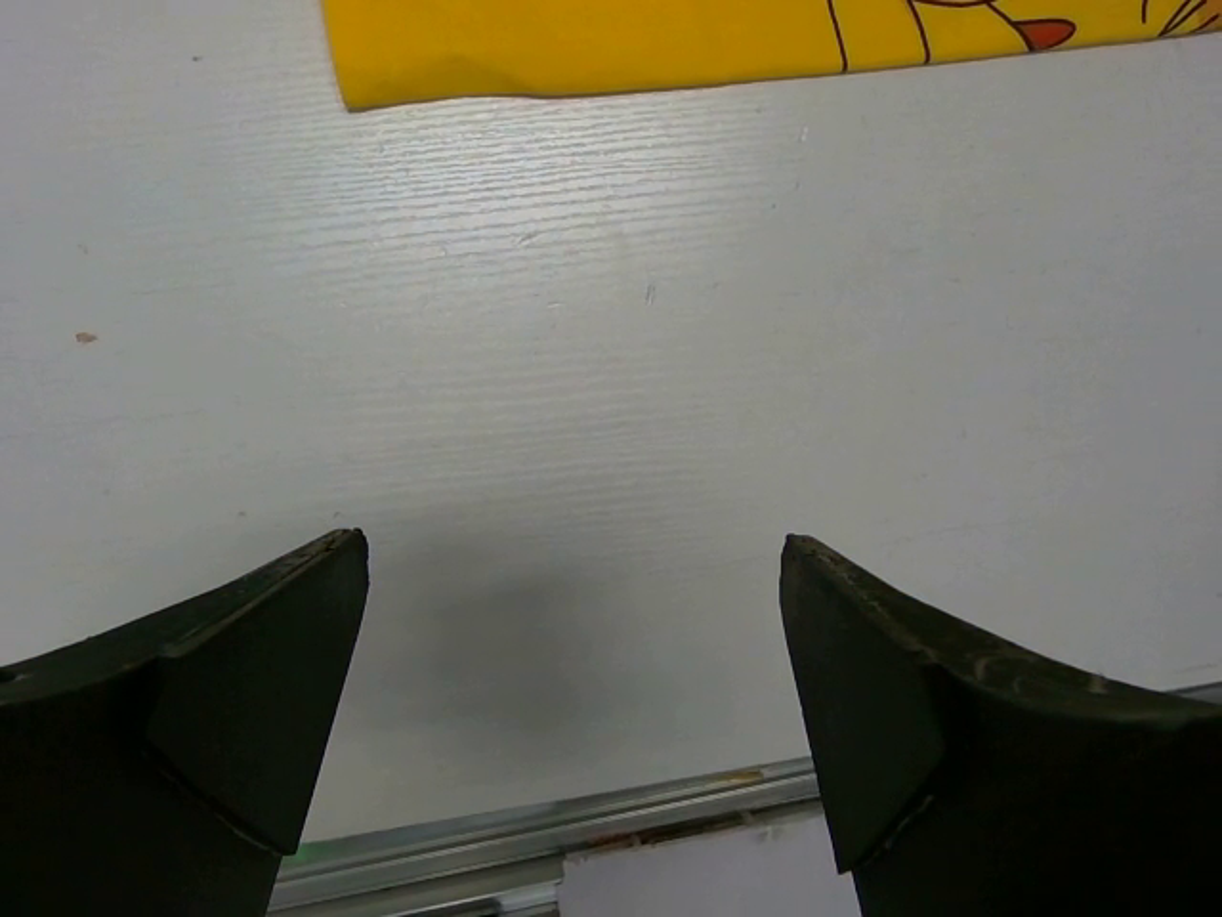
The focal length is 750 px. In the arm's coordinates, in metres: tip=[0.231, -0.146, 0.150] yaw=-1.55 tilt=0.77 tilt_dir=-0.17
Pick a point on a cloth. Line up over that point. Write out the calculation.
Cloth: at (396, 48)
Going straight down, the gripper lands at: (520, 462)
Offset right in the image ≈ -0.041 m
Offset up in the image ≈ 0.144 m
Image right, in the arm's axes = (cos(yaw), sin(yaw)) = (cos(-1.55), sin(-1.55)) = (0.021, -1.000)
Image up, in the arm's axes = (-sin(yaw), cos(yaw)) = (1.000, 0.021)
Move = offset right · image right + offset up · image up = -0.041 · (0.021, -1.000) + 0.144 · (1.000, 0.021) = (0.143, 0.044) m
New position = tip + move = (0.231, -0.146) + (0.143, 0.044) = (0.374, -0.102) m
Length of the move = √(0.143² + 0.044²) = 0.150 m
Lined up to begin with (within 0.02 m)? 0.150 ≥ 0.02, so no
